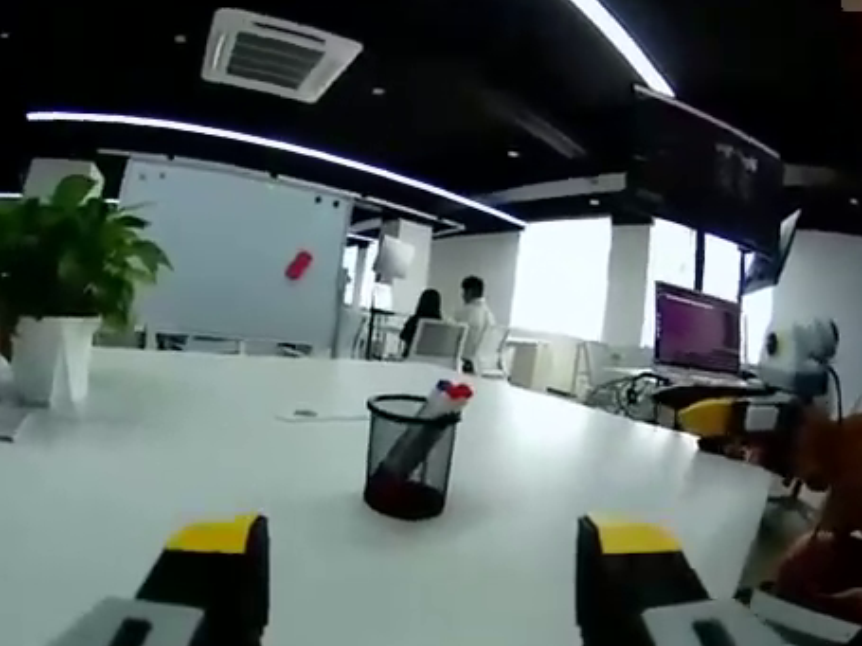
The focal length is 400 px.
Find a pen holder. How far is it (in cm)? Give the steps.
Location: (410, 453)
Endpoints: (368, 450), (450, 464)
Apparent size = sqrt((450 - 368)**2 + (464 - 450)**2) = 83 px
Physical size ~ 7.5 cm
Depth = focal length * physical size / apparent size = 400 * 7.5 / 83 = 36.1 cm
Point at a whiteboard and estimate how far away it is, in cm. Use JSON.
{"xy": [232, 228], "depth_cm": 127.2}
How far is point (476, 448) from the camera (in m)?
0.574
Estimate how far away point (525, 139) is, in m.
3.497
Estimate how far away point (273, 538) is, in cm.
27.8
